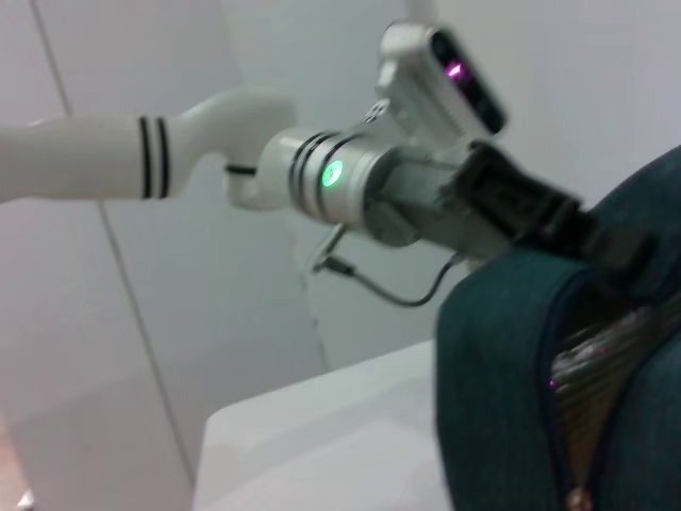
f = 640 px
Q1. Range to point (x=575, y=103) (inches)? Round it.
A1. 34 in

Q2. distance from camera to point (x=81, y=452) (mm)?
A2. 1538 mm

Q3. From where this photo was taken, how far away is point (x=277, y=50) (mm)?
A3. 1319 mm

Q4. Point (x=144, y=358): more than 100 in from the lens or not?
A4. no

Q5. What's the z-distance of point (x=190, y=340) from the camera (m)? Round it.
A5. 1.51 m

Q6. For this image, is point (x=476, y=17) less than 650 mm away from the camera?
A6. no

